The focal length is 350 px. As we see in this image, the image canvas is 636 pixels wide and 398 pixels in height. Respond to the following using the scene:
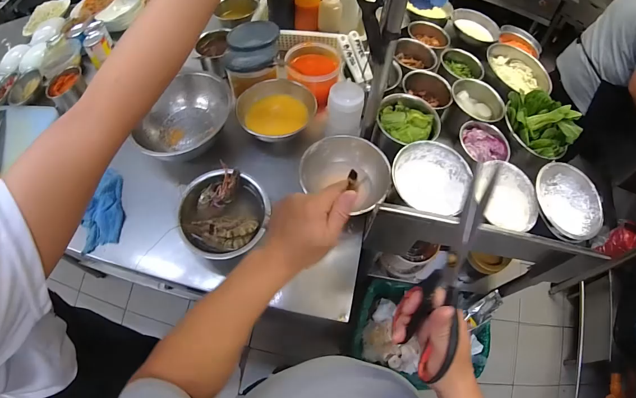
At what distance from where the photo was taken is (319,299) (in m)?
0.62

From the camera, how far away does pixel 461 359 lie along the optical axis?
30.5cm

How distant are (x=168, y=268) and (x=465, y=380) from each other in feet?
1.82

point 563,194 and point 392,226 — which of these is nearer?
point 563,194

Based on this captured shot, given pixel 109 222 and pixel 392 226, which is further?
pixel 392 226

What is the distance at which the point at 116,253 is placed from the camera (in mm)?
631

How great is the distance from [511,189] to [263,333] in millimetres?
1085

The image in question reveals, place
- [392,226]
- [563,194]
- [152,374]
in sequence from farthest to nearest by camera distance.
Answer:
[392,226] → [563,194] → [152,374]

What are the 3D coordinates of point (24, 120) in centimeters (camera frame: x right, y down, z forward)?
(-102.8, -29.8, 86.9)

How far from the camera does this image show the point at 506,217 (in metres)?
0.61

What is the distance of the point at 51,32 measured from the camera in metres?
0.92

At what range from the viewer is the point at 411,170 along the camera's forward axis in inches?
26.44

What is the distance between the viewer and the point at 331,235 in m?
0.40

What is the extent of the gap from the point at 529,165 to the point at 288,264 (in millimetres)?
657

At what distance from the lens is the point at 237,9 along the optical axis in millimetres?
933

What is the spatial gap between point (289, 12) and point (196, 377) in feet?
2.75

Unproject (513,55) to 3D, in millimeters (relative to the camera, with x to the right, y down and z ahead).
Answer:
(570, -428, 832)

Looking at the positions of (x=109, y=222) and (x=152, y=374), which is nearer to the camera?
(x=152, y=374)

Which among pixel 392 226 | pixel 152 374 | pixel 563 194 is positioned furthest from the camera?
pixel 392 226

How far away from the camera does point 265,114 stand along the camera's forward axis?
77.6 centimetres

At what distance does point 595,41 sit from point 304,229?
1.43m

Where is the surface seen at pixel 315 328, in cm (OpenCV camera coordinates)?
(-1.0, 51.7, 132.2)

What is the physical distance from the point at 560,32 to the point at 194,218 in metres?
3.02
